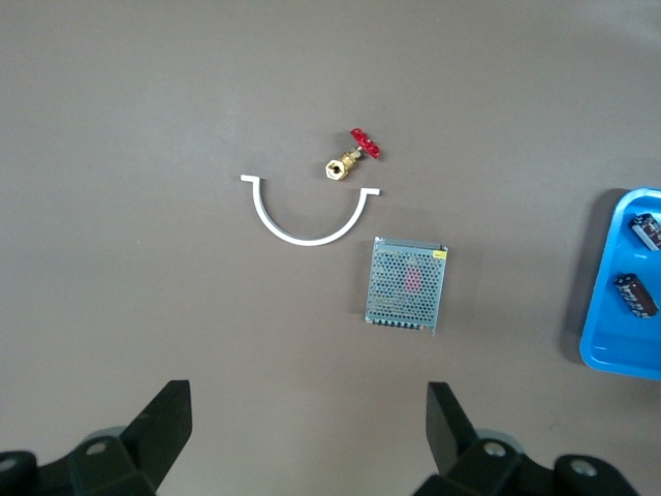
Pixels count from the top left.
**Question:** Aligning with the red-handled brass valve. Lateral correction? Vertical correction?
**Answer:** 2cm right, then 14cm up

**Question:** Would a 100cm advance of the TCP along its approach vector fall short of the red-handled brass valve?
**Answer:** No

